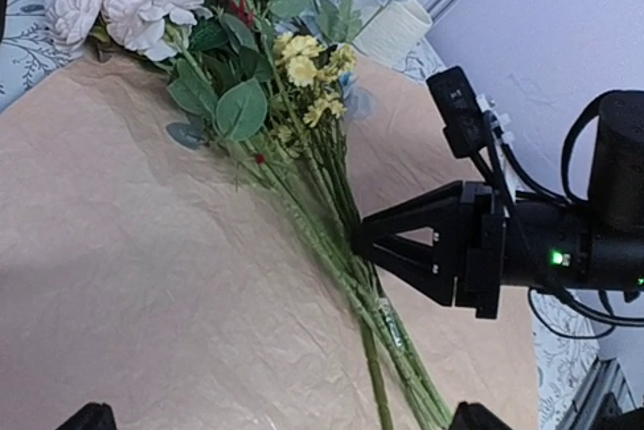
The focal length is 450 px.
Input: Select right or left: where is the cloth at (87, 258) relative to the green leaf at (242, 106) in the photo?
A: right
B: left
Output: B
Input: Is the gripper opening of 90 mm too narrow to fit around the green leaf?
A: Yes
B: No
Output: B
Input: Compared to the green leaf, is the cloth at (87, 258) down or up on screen?
A: down
B: up
Output: A
